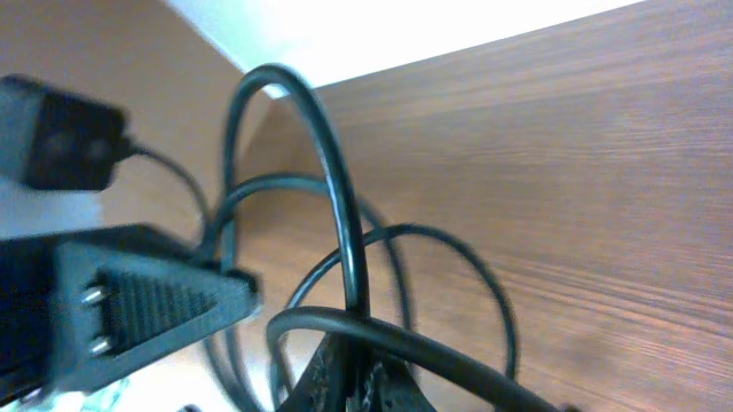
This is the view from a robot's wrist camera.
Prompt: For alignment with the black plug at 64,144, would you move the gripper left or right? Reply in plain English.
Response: To bring the tool in line with the black plug at 64,144, nudge it left.

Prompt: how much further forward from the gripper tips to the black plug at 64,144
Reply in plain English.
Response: Counting only the direction the gripper points, the black plug at 64,144 is ahead of the jaw tips by 0.08 meters.

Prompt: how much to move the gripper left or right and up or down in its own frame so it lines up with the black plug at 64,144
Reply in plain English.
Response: To line the gripper up with the black plug at 64,144 in its own frame, it should move 0.13 meters left and 0.03 meters up.

